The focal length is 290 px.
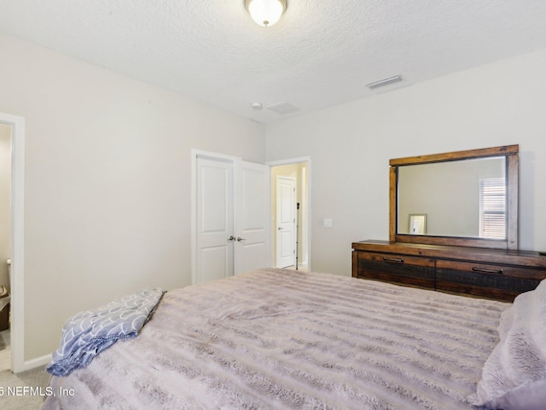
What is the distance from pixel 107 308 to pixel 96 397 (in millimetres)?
515

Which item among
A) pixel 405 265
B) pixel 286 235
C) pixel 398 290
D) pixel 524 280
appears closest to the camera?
pixel 398 290

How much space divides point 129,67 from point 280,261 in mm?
4494

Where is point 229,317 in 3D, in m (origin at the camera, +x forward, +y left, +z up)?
(1.47, 0.22, -0.57)

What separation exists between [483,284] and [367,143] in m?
1.97

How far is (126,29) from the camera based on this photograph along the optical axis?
7.40ft

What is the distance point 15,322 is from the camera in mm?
2345

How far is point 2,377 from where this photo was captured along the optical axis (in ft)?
7.47

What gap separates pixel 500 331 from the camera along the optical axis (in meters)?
1.16

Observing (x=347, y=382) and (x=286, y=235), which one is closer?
(x=347, y=382)

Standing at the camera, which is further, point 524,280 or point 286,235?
point 286,235

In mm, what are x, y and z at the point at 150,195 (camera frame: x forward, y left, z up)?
(3211, 1372, 109)

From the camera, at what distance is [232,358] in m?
1.05

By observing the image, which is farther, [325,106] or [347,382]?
[325,106]

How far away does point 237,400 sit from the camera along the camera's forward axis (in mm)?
828

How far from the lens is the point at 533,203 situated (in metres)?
2.57

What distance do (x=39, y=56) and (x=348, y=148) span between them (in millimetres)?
3313

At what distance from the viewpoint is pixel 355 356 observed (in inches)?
40.9

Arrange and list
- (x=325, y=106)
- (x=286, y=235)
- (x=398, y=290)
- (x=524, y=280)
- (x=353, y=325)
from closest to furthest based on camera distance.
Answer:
(x=353, y=325), (x=398, y=290), (x=524, y=280), (x=325, y=106), (x=286, y=235)

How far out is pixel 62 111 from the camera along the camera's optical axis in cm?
260

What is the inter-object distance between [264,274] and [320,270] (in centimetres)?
173

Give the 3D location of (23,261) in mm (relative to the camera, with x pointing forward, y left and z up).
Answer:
(2372, 2051, -465)

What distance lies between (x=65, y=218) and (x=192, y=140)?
164 centimetres
